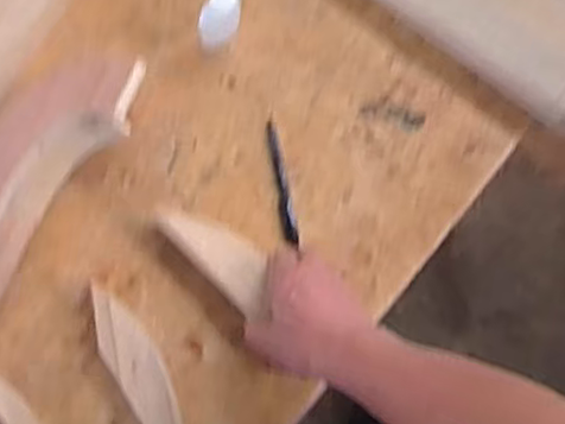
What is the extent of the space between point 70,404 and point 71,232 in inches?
6.46

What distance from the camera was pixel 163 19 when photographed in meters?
0.812

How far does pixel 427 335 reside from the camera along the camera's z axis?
152.6 centimetres

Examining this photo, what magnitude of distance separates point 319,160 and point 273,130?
5.5 cm

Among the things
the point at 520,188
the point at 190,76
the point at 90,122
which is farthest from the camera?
the point at 520,188

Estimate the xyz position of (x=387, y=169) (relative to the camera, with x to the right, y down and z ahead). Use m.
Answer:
(0.103, -0.042, 0.781)

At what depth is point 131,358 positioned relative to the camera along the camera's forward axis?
694 mm

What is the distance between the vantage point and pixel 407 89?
79.8 cm

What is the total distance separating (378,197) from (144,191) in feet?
0.749

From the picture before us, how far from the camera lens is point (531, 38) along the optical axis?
759 millimetres

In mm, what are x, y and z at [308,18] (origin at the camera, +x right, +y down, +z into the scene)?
(26, -198, 812)

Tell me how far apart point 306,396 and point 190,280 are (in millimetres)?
153

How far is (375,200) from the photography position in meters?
0.775

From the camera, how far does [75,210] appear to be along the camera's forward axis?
77.0 centimetres

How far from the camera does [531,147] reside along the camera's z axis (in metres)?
1.528

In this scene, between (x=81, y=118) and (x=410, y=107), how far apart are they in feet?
1.050

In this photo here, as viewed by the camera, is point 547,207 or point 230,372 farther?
point 547,207

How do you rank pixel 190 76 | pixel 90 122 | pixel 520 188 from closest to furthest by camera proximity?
pixel 90 122
pixel 190 76
pixel 520 188

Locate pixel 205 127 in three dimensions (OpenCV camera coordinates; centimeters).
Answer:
(-7.7, -8.4, 78.9)

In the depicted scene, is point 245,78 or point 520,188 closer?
point 245,78

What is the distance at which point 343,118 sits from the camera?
2.592 ft

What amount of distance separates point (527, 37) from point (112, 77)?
1.279 feet

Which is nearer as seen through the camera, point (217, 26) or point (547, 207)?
point (217, 26)
